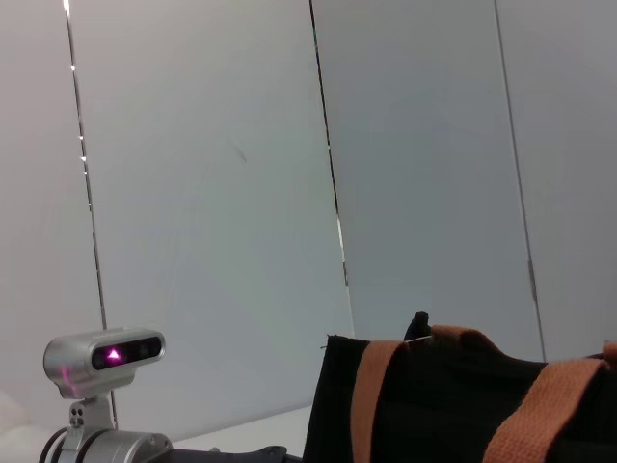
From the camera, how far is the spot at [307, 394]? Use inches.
approximately 39.5 inches

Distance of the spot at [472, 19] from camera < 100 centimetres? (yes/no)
yes

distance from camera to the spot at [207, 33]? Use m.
approximately 0.934 metres

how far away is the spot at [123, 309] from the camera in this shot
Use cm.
approximately 86.4 centimetres

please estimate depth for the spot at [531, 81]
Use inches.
approximately 28.3 inches

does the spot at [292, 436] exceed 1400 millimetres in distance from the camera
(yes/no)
no

